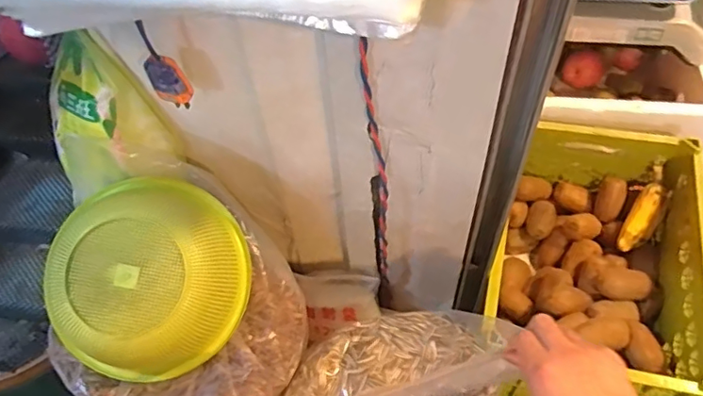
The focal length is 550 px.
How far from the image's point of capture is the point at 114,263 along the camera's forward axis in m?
0.524

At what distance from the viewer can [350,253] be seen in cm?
79.3

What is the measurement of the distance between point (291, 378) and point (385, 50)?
39.1 centimetres

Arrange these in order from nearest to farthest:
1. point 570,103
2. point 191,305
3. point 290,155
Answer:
point 191,305, point 290,155, point 570,103

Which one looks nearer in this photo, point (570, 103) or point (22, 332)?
point (22, 332)

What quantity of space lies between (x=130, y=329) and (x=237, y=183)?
0.259m

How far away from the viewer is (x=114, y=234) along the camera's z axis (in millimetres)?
528

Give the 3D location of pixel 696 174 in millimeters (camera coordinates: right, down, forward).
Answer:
(526, -35, 826)

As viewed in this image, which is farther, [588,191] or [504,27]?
[588,191]

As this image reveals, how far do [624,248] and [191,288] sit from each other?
0.715 metres

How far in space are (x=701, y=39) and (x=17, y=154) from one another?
3.620ft

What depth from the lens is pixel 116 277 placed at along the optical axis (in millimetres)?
523

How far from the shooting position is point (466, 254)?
72.1 centimetres

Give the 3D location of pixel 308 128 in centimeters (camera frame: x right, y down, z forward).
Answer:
(-4.9, -7.9, 62.4)

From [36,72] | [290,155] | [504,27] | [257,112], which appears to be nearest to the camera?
[504,27]

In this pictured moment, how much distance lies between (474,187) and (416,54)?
0.190 meters

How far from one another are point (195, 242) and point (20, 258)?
0.351 meters

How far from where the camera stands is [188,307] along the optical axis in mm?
533

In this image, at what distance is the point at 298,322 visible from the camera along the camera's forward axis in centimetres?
62.7

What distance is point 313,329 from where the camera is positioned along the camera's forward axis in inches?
32.66

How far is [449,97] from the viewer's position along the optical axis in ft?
1.657

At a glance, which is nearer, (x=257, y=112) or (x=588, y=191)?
(x=257, y=112)

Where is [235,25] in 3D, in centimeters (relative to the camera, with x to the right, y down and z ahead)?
(-10.8, -16.0, 51.0)
